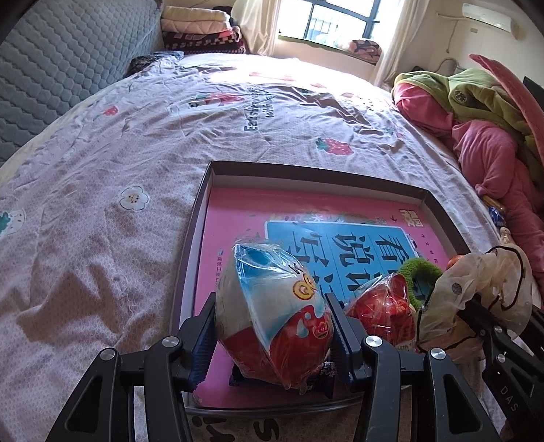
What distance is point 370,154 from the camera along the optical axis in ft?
1.248

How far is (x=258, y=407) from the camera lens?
0.327ft

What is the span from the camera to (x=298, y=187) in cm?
25.5

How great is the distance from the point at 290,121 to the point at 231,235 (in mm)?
290

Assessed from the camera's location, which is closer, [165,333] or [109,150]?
[165,333]

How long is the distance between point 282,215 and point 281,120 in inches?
9.76

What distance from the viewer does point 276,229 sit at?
0.697ft

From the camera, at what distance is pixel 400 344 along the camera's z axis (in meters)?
0.095

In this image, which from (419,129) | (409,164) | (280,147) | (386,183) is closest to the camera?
(386,183)

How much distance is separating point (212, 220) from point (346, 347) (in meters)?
0.168

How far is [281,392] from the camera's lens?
0.108 m

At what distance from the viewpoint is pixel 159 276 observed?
0.158m

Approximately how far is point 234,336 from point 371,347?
0.179ft

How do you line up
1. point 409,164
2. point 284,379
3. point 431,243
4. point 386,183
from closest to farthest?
point 284,379, point 431,243, point 386,183, point 409,164

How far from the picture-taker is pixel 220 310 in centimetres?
9.0

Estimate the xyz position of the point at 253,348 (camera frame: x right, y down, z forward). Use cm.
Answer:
(-0.8, 5.0, 7.9)

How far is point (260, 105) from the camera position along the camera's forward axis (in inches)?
16.84

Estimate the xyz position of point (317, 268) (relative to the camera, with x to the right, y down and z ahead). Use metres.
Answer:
(0.039, 0.040, 0.186)

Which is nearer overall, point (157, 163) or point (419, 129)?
point (157, 163)

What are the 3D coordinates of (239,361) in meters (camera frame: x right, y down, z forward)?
(-0.014, 0.059, 0.082)

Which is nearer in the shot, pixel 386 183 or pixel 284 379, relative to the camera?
pixel 284 379

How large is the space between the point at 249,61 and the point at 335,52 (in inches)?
76.06

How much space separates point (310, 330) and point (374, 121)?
0.608m
